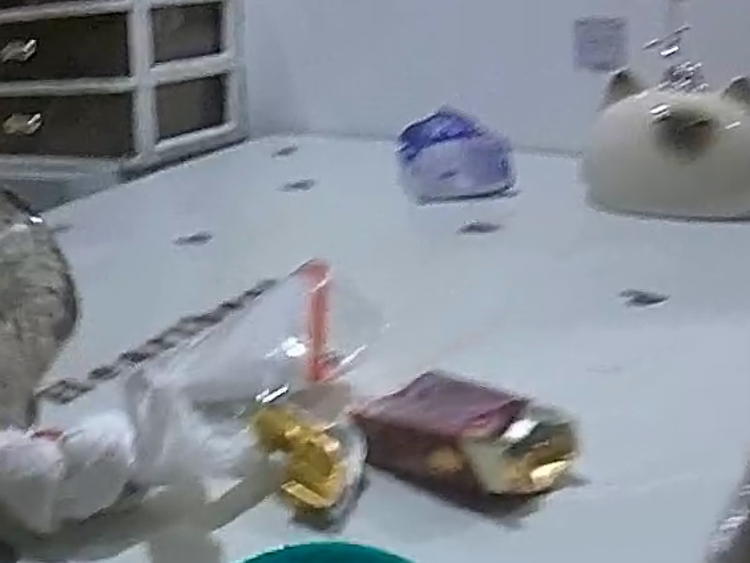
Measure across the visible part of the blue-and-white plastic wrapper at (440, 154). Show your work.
Physical size ≈ 10.4 cm
Edge pixels: (399, 158), (512, 149)
Size in pixels = √((512 − 399)² + (158 − 149)²) = 113 px
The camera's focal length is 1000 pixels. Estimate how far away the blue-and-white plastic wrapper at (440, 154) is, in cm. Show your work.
Depth = focal length × physical size / size in pixels = 1000 × 10.4 / 113 = 92.0 cm
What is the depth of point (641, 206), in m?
0.808
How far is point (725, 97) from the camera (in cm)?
77.6
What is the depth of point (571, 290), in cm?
64.9
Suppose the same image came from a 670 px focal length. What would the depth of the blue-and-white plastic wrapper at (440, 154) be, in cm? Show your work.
Depth = focal length × physical size / size in pixels = 670 × 10.4 / 113 = 61.7 cm
